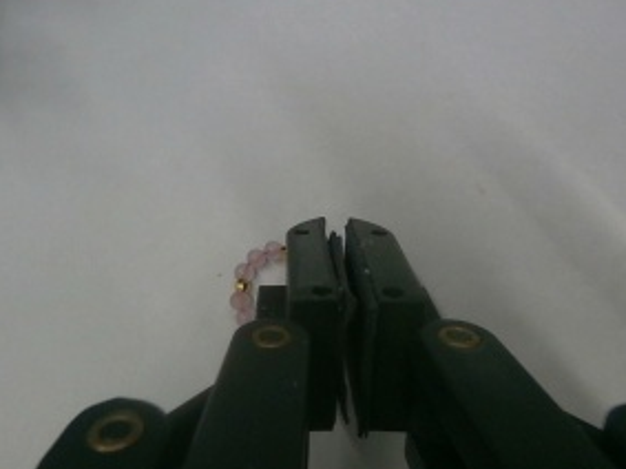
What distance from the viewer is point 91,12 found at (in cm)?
15.6

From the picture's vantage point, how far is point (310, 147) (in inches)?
5.19

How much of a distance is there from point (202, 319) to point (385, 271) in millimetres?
51

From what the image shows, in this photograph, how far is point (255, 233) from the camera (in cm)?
12.1

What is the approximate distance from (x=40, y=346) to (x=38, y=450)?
2.3 centimetres

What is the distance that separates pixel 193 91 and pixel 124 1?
0.05 metres

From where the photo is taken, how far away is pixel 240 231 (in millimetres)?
121

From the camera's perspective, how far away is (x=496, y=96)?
5.47 inches

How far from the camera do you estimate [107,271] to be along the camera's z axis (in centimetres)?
11.7

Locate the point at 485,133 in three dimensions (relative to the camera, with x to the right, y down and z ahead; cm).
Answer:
(4.7, -2.7, 13.3)

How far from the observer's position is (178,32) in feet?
0.50

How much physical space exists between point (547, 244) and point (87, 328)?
112mm

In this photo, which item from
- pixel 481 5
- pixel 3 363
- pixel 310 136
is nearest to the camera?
pixel 3 363

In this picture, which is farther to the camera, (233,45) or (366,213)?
(233,45)

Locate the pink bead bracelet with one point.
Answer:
(253,266)

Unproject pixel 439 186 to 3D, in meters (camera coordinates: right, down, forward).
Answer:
(0.032, -0.012, 0.126)

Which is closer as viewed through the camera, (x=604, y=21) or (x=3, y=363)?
(x=3, y=363)

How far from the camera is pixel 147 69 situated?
0.14 m
